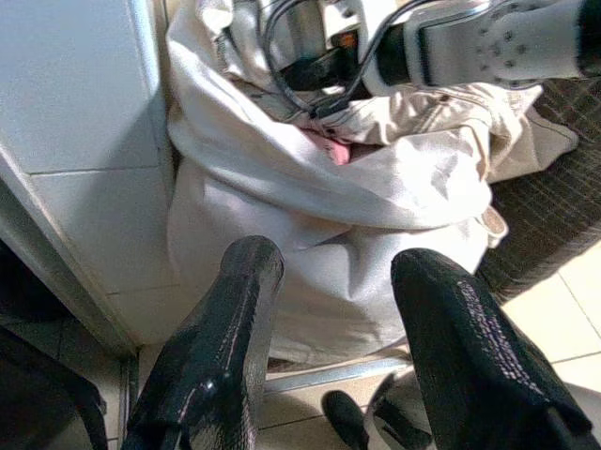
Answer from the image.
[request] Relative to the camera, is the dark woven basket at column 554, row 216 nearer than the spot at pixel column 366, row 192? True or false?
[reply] false
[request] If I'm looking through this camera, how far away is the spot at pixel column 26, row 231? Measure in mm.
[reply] 400 millimetres
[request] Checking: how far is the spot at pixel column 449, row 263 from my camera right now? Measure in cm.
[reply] 8.5 centimetres
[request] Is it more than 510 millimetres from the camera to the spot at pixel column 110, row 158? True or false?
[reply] false
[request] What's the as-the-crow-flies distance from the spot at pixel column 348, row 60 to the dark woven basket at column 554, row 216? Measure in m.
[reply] 0.319 metres
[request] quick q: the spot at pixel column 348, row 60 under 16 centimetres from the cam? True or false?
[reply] false
